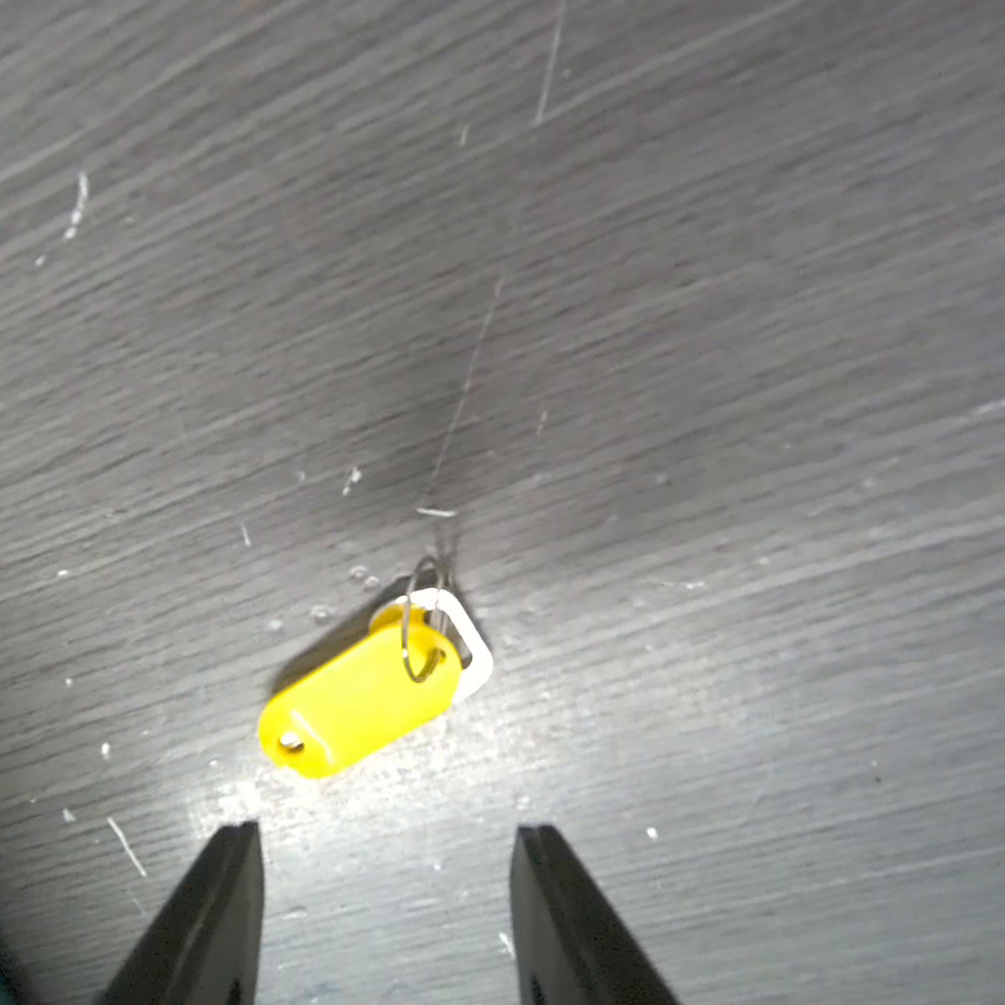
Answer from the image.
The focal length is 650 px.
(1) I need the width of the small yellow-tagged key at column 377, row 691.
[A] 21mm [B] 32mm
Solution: [A] 21mm
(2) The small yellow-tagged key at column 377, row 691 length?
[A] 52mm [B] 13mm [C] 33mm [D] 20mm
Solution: [A] 52mm
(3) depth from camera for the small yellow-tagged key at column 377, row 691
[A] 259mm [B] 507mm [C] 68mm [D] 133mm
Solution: [D] 133mm
